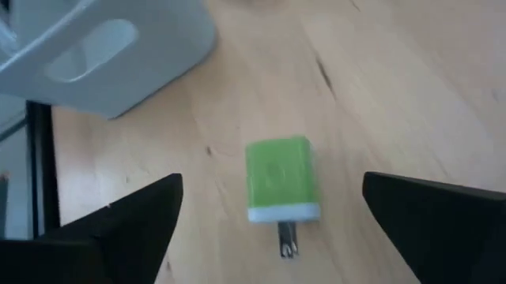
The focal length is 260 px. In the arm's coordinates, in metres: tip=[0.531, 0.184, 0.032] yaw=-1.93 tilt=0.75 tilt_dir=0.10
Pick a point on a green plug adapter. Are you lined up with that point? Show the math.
Green plug adapter: pixel (281, 183)
Where the gripper would land if it went straight down: (280, 185)
Gap right in the picture ≈ 0.000 m
Gap up in the picture ≈ 0.001 m
Picture right, in the arm's axes = (cos(yaw), sin(yaw)) = (cos(-1.93), sin(-1.93)) = (-0.352, -0.936)
Picture up, in the arm's axes = (-sin(yaw), cos(yaw)) = (0.936, -0.352)
Move = gap right × picture right + gap up × picture up = 0.000 × (-0.352, -0.936) + 0.001 × (0.936, -0.352) = (0.001, 0.000) m
Goal = tip + move = (0.531, 0.184) + (0.001, 0.000) = (0.532, 0.184) m
Length of the move = √(0.001² + 0.000²) = 0.001 m
Lined up (within 0.02 m)? 0.001 < 0.02, so yes
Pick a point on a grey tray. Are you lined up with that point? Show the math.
Grey tray: pixel (87, 47)
Where the gripper would land if it went straight down: (280, 185)
Gap right in the picture ≈ -0.192 m
Gap up in the picture ≈ 0.142 m
Picture right, in the arm's axes = (cos(yaw), sin(yaw)) = (cos(-1.93), sin(-1.93)) = (-0.352, -0.936)
Picture up, in the arm's axes = (-sin(yaw), cos(yaw)) = (0.936, -0.352)
Move = gap right × picture right + gap up × picture up = -0.192 × (-0.352, -0.936) + 0.142 × (0.936, -0.352) = (0.200, 0.130) m
Goal = tip + move = (0.531, 0.184) + (0.200, 0.130) = (0.731, 0.314) m
Length of the move = √(0.200² + 0.130²) = 0.239 m
Lined up (within 0.02 m)? 0.239 ≥ 0.02, so no
